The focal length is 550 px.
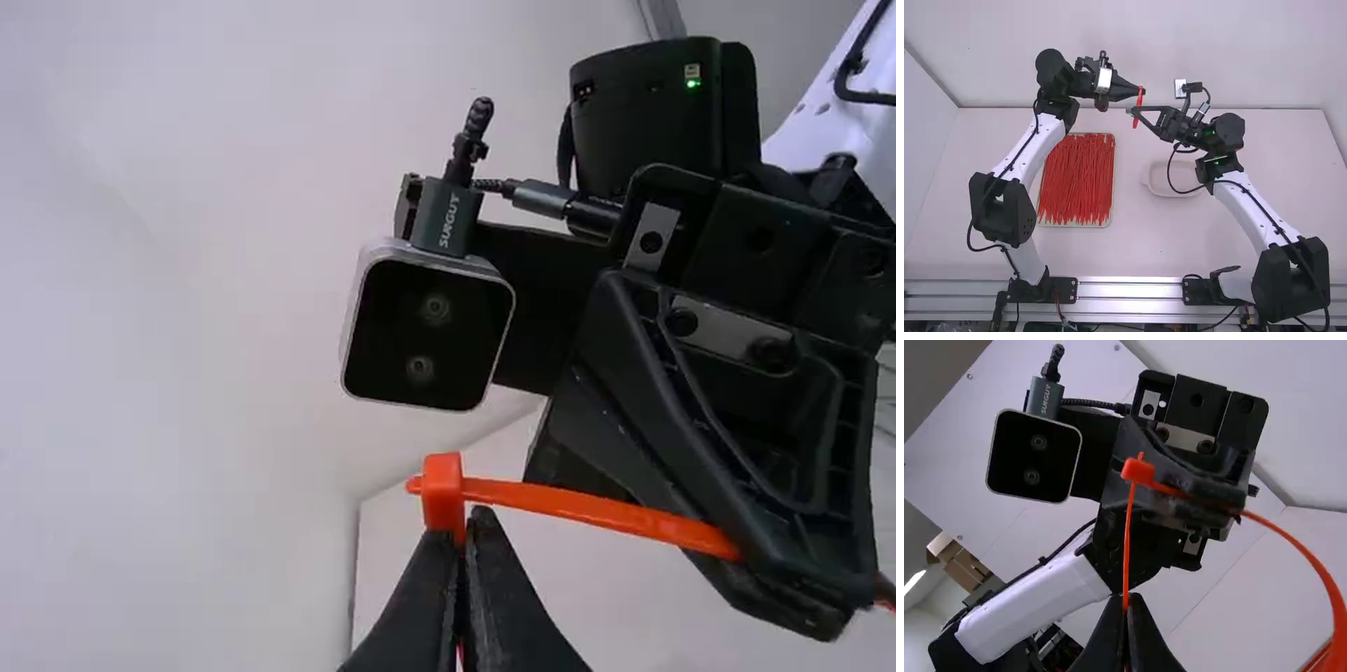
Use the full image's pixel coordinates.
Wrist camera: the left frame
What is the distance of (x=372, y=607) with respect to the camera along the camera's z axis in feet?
2.468

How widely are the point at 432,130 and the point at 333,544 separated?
0.657 meters

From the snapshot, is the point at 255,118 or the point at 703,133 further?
the point at 255,118

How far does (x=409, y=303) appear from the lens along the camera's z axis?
0.144 metres

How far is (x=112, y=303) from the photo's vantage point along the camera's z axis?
66.7 cm

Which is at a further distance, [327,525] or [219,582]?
[327,525]

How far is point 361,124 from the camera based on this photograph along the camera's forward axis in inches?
31.74

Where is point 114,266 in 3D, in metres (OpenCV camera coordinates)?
(-0.454, -0.098, 0.714)

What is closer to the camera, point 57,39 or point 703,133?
point 703,133

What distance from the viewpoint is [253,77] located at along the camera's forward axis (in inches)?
30.15

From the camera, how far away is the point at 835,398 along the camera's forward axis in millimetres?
111

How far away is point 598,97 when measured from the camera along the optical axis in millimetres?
208

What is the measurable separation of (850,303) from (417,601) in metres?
0.123

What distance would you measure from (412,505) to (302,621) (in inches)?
10.96

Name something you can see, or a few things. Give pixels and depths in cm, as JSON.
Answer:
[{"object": "strap", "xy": [602, 516], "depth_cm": 8.4}]

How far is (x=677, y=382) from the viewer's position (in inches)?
4.22

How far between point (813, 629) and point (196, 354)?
83.0 cm

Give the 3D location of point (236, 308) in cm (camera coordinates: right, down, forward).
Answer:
(-35.6, -5.2, 87.0)
